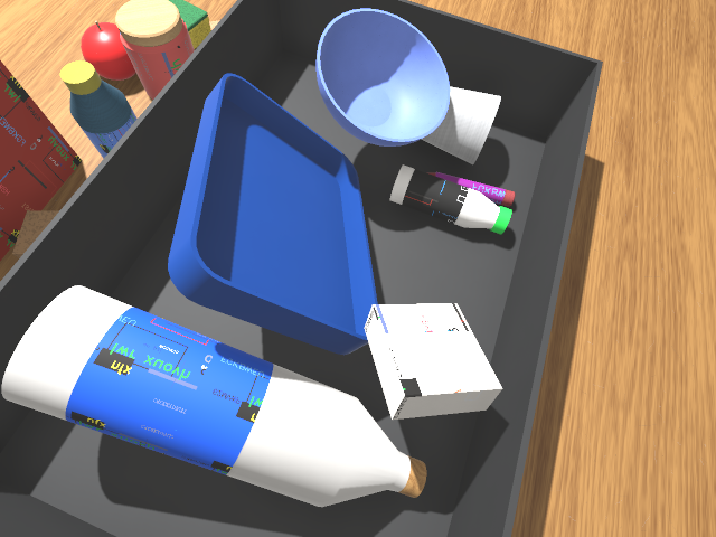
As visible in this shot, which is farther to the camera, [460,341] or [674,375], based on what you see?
[674,375]

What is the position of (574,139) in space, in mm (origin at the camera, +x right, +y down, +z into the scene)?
(226, -135, 438)

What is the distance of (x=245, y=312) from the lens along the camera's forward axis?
29.1 cm

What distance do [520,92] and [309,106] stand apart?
271 millimetres

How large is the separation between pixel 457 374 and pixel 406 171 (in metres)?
0.255

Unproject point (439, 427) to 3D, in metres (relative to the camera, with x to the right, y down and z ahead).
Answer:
(0.078, 0.153, 0.401)

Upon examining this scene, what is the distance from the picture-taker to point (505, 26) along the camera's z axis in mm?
663

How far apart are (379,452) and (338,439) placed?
4.3 centimetres

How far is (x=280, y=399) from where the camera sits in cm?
30.7

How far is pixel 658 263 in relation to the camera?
498mm

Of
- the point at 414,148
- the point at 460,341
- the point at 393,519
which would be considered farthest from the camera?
the point at 414,148

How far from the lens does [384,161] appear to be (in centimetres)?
53.1

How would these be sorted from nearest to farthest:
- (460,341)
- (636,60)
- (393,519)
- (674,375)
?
1. (460,341)
2. (393,519)
3. (674,375)
4. (636,60)

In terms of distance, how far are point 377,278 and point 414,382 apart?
0.631 feet

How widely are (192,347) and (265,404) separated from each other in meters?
0.067

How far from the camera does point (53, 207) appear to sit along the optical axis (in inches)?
18.72

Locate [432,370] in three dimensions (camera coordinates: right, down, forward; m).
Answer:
(0.052, 0.072, 0.294)

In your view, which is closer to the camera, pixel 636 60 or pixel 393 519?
pixel 393 519

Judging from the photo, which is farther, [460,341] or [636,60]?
[636,60]

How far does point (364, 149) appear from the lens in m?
0.537

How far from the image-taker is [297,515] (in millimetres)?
363

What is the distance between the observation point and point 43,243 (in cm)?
33.0

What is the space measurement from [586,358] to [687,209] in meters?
0.263
